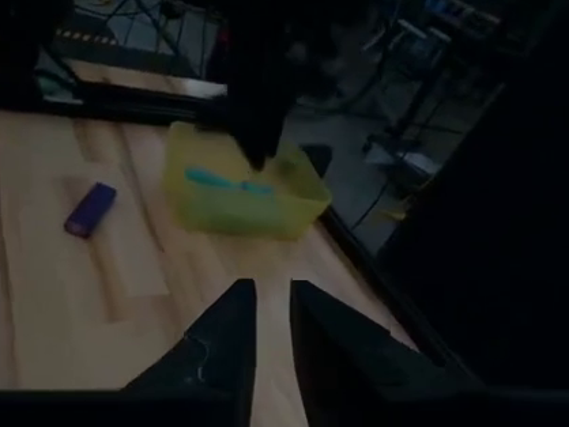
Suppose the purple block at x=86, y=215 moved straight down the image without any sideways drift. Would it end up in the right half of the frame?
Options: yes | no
no
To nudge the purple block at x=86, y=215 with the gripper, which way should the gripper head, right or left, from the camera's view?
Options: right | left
left
